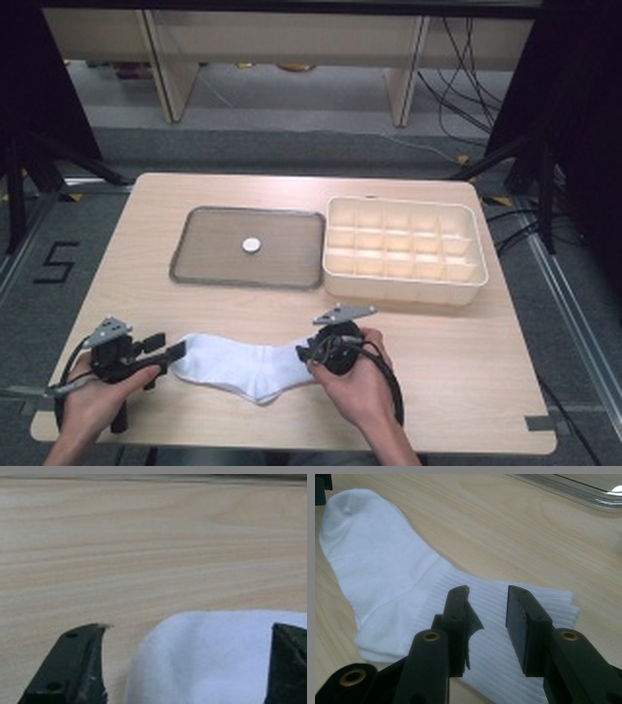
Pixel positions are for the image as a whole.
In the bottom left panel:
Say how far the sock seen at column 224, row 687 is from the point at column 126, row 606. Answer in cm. 5.4 cm
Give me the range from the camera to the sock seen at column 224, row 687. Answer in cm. 13.5 cm
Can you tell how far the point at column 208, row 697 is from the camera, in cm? 13.6 cm
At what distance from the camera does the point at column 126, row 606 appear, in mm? 163 mm
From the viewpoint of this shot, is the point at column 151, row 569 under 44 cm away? yes
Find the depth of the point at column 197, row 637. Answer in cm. 14.8 cm
